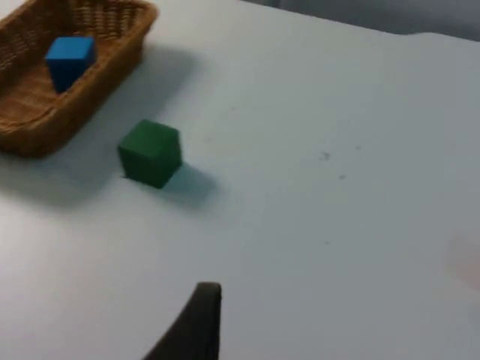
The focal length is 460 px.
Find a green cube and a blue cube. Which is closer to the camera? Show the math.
Green cube: pixel (151, 154), depth ≈ 48.3 cm
Blue cube: pixel (70, 61), depth ≈ 57.7 cm
Compare the depths: 48.3 < 57.7
Answer: green cube
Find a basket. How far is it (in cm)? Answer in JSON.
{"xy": [113, 67], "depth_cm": 59.7}
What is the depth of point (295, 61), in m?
0.682
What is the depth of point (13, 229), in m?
0.485
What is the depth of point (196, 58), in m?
0.689
